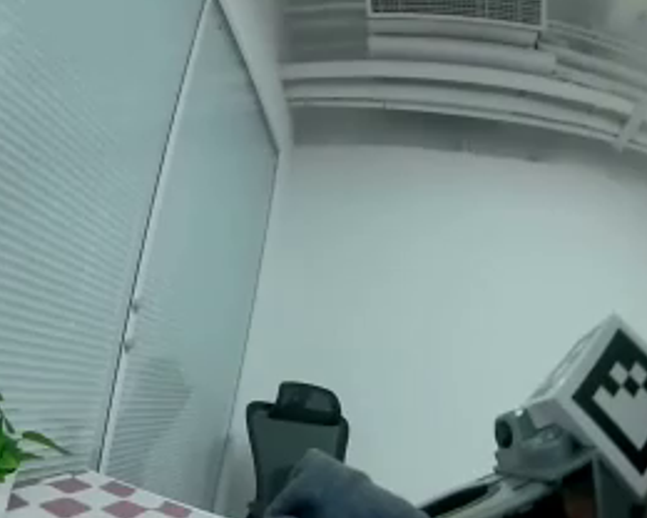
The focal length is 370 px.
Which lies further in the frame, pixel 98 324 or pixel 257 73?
pixel 257 73

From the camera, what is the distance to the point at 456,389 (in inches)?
75.65

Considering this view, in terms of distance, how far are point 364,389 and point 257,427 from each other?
64.5 cm

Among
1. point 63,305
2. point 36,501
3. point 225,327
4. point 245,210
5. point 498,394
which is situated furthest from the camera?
point 498,394

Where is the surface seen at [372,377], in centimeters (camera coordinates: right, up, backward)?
(26.6, -58.5, -191.8)

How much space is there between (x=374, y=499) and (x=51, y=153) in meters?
0.76

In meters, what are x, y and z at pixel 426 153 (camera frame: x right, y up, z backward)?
(0.642, 0.652, -2.485)

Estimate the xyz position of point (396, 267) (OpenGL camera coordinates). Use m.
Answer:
(0.396, -0.042, -2.155)

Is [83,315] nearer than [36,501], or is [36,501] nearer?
[36,501]

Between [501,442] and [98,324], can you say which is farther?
[98,324]

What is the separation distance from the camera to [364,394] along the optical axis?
6.173 feet

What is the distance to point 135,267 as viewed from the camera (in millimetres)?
887

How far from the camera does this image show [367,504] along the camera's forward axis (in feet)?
0.58

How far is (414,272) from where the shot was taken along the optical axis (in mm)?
2149

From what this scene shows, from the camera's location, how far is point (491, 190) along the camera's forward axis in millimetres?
2387

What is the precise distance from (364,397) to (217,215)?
3.781 ft

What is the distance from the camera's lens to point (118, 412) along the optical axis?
2.597 ft

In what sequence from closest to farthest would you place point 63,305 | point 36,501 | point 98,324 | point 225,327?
point 36,501, point 63,305, point 98,324, point 225,327

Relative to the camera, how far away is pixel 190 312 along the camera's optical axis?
1211mm

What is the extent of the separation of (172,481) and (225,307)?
29.49 inches

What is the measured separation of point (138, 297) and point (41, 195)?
0.39m

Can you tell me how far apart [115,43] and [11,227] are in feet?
1.76

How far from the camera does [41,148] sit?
574mm
